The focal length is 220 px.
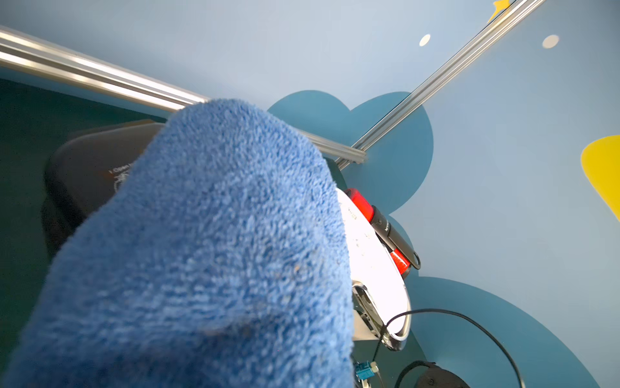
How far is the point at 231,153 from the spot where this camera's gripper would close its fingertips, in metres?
0.074

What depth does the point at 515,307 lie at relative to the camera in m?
0.537

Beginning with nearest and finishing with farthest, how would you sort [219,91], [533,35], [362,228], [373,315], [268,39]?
[373,315] → [362,228] → [268,39] → [219,91] → [533,35]

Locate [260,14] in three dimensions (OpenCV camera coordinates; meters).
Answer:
(-0.075, -0.281, 0.352)

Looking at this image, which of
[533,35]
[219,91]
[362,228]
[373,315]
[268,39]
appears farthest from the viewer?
[533,35]

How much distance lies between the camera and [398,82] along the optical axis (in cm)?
60.7

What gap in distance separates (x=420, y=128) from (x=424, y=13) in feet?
0.955

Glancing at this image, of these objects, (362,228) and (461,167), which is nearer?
(362,228)

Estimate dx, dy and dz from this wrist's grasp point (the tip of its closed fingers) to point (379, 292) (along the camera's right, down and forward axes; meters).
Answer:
(0.080, 0.046, 0.144)

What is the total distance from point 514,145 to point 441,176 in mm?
168

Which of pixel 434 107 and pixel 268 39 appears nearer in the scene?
pixel 268 39

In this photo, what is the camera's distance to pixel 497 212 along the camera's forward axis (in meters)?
0.556

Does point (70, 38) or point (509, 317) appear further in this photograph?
point (509, 317)

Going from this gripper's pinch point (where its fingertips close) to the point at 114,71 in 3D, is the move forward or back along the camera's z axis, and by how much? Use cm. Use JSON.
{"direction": "forward", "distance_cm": 22.8}

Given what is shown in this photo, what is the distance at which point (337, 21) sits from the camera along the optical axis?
0.403 m

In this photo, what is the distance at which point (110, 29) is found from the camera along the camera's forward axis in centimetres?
30.3

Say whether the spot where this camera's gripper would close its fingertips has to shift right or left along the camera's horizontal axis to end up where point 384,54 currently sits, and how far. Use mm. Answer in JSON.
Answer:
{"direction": "right", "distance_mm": 181}

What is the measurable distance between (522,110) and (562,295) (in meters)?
0.407

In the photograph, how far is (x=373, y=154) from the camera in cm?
77.2

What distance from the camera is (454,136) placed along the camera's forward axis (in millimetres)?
615

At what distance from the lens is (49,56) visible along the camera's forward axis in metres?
0.274

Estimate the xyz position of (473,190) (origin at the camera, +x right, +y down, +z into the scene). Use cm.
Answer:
(45.5, -2.1, 58.9)

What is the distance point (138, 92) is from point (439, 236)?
0.780 meters

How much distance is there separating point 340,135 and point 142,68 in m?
0.530

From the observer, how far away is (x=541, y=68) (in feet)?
1.637

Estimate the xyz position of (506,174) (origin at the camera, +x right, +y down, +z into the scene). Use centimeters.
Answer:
(50.3, -5.7, 54.3)

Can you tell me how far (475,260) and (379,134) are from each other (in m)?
0.446
